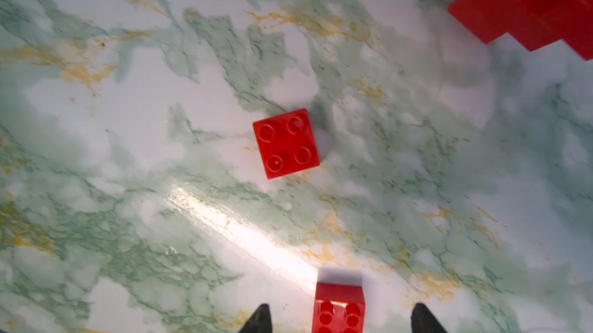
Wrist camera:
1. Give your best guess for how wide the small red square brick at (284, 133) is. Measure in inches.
1.2
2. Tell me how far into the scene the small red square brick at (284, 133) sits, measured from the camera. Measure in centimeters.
14.5
